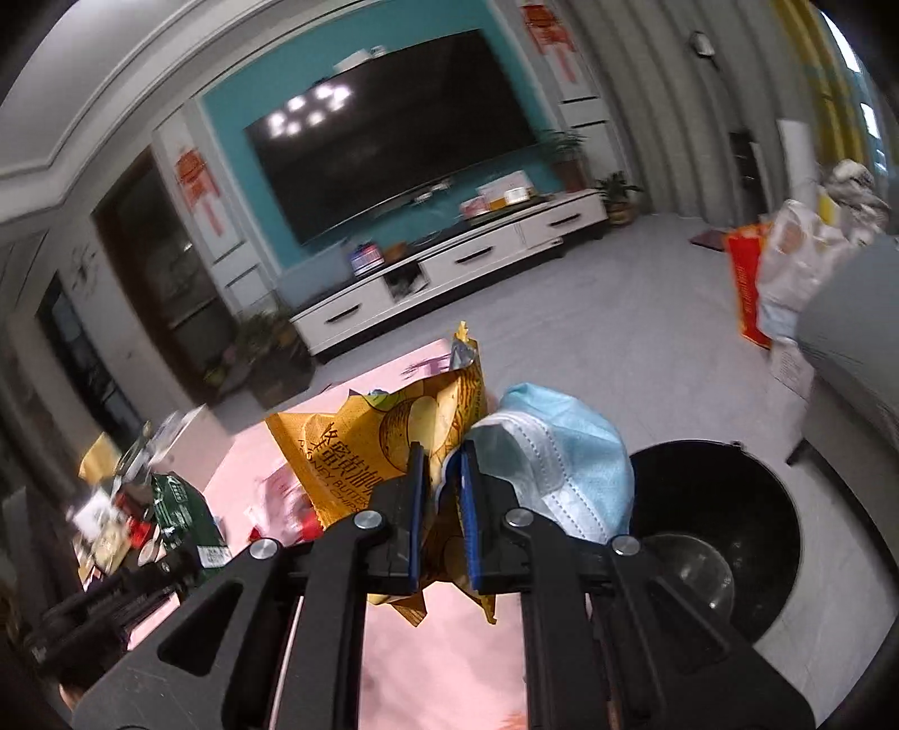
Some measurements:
The physical width of the TV stand comes out to 28.1cm.
The vector from the black round trash bin at x=707, y=490 to the TV stand at x=460, y=259 has a length of 184.2cm.
